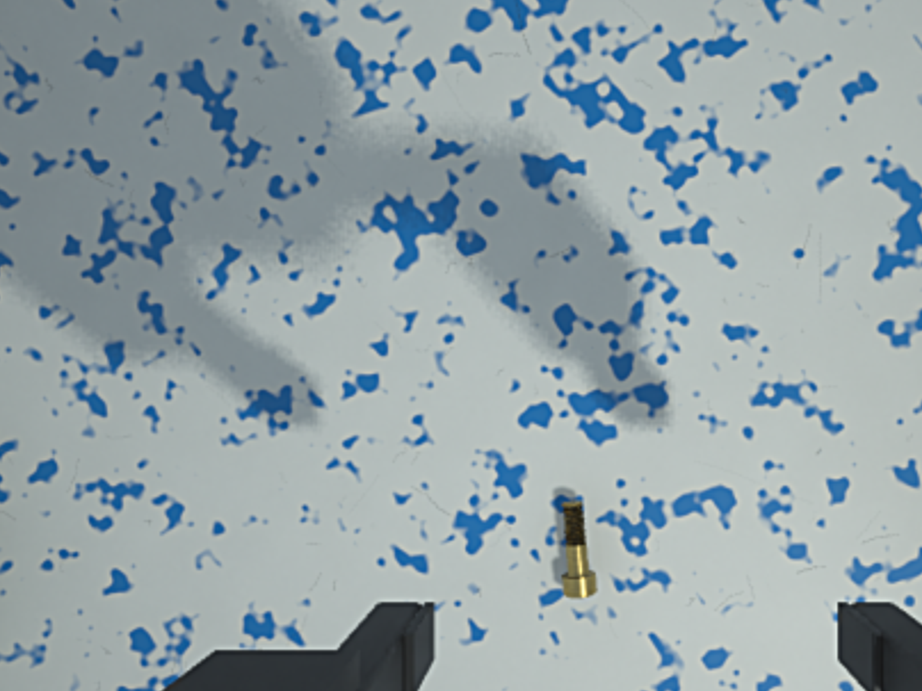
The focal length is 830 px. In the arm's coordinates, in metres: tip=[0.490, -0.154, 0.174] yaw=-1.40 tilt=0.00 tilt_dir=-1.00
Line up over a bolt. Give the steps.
Bolt: at (576, 555)
Going straight down, the gripper lands at: (617, 544)
Gap right in the image ≈ -0.012 m
Gap up in the image ≈ -0.002 m
Image right, in the arm's axes = (cos(yaw), sin(yaw)) = (cos(-1.40), sin(-1.40)) = (0.170, -0.985)
Image up, in the arm's axes = (-sin(yaw), cos(yaw)) = (0.985, 0.170)
Move = gap right × image right + gap up × image up = -0.012 × (0.170, -0.985) + (-0.002) × (0.985, 0.170) = (-0.004, 0.011) m
Goal = tip + move = (0.490, -0.154) + (-0.004, 0.011) = (0.486, -0.143) m
Distance to move = √((-0.004)² + 0.011²) = 0.012 m
Already lined up (within 0.02 m)? 0.012 < 0.02, so yes
